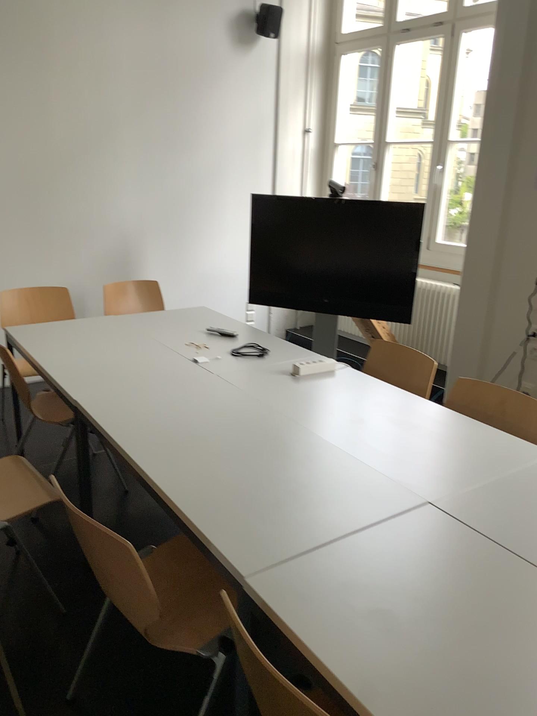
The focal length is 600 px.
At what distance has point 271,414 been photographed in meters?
2.17

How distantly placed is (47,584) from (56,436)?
1.07 metres

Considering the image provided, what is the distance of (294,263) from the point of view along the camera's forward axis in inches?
177

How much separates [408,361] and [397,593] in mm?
1582

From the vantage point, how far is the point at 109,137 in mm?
4316

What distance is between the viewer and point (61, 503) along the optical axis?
1.93m

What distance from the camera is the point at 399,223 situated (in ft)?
13.6

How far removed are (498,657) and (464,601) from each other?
0.15 m

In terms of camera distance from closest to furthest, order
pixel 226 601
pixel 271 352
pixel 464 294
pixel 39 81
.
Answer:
pixel 226 601 < pixel 271 352 < pixel 464 294 < pixel 39 81

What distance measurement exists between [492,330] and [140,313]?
2.19 metres

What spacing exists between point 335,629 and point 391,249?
11.0 feet

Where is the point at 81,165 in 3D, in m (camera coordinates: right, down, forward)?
(-1.33, -1.32, 4.25)

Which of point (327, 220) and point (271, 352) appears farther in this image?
point (327, 220)

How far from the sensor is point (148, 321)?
332cm

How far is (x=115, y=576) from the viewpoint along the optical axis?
1.46 m

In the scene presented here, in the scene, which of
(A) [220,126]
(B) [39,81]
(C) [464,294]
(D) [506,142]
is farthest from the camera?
(A) [220,126]

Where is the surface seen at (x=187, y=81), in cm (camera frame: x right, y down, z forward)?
(-61, -205, 455)

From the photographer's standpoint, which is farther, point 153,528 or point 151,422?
point 153,528

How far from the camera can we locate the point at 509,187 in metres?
3.45

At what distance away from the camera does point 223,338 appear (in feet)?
10.1

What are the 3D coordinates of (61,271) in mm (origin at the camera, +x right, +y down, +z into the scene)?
(-1506, -577, 4359)

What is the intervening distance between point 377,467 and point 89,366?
1.37 meters

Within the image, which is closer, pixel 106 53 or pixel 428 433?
pixel 428 433
